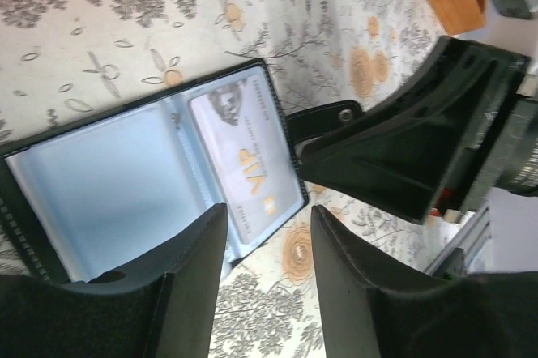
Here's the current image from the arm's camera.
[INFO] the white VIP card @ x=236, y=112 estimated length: 4 in
